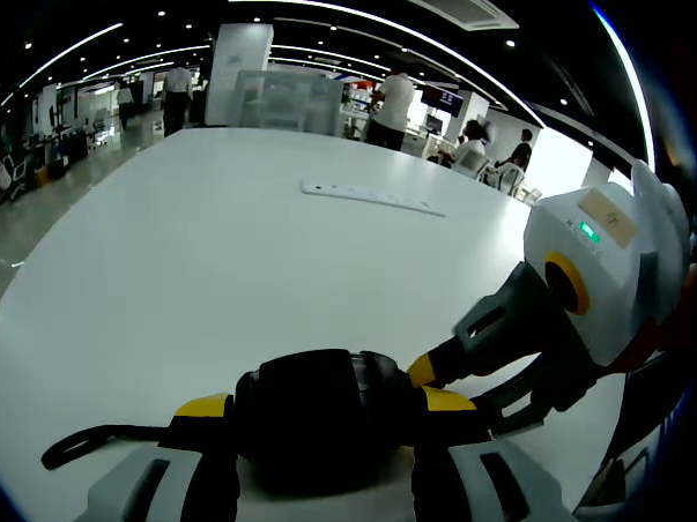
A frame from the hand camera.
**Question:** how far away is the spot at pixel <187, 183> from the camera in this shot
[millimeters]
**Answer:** Somewhere near 328 mm.

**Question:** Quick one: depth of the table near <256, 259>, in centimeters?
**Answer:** Maybe 23.7 cm.

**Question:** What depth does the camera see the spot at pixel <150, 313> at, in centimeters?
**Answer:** It's roughly 15.2 cm from the lens.

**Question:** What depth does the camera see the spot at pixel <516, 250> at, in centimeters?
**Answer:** The spot at pixel <516, 250> sits about 49.1 cm away.

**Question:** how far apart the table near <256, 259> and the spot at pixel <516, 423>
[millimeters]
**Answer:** My estimate is 254 mm.

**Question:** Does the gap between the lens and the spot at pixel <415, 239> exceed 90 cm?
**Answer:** No

